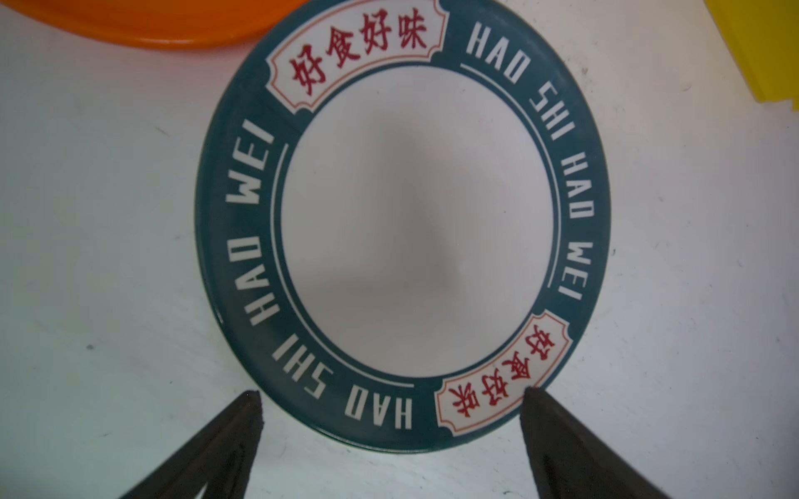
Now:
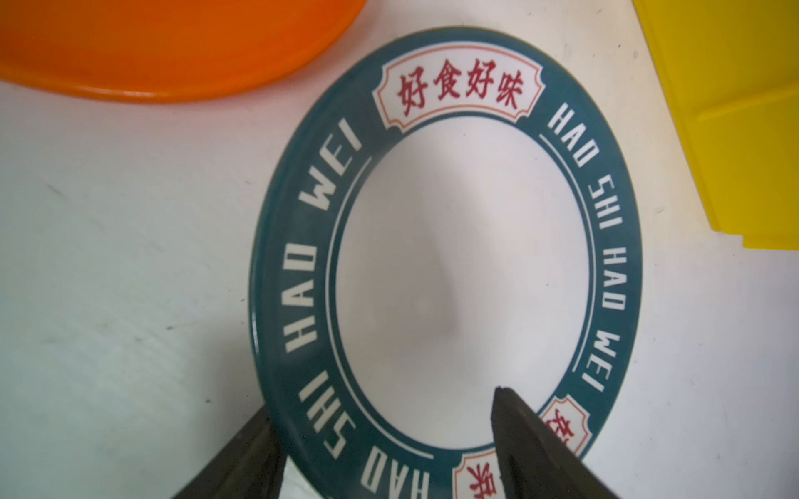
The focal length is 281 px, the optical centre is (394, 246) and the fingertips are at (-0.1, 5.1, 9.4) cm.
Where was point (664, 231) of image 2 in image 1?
[691, 113]
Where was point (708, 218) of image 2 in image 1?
[750, 88]
